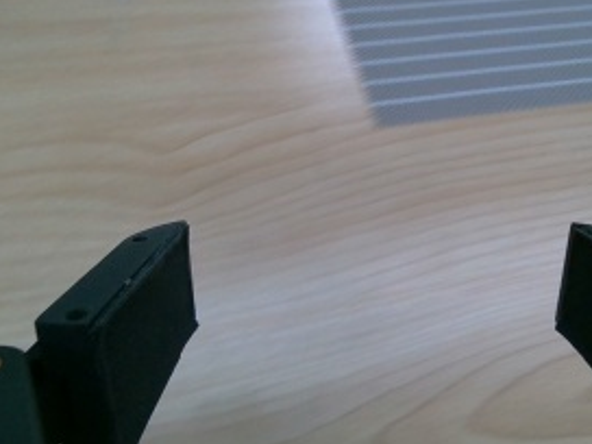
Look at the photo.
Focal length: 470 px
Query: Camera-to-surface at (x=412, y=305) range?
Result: roughly 156 millimetres
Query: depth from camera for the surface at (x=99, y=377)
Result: roughly 68 millimetres
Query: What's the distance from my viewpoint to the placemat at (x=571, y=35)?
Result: roughly 225 millimetres
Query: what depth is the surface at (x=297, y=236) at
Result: roughly 170 millimetres
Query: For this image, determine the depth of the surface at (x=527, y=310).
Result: roughly 154 millimetres
